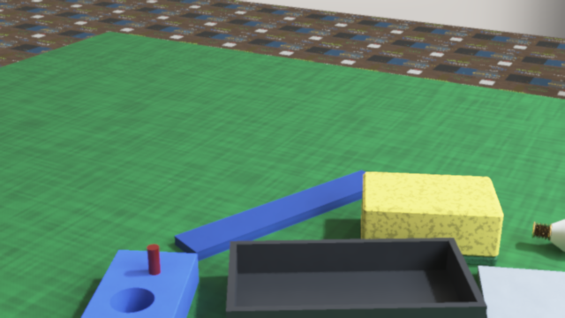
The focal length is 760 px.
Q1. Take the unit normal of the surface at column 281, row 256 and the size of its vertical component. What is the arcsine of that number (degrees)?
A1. 0

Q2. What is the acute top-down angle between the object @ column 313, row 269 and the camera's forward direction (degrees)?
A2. 88

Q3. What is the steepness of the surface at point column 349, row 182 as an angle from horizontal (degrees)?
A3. 0

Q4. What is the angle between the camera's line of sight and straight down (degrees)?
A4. 66

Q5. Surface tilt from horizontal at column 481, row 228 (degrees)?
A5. 90

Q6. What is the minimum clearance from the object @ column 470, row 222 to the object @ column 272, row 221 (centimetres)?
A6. 2.5

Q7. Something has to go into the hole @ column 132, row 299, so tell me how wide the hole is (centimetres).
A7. 2.6

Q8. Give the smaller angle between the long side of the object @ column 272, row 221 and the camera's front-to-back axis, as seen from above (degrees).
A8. 52

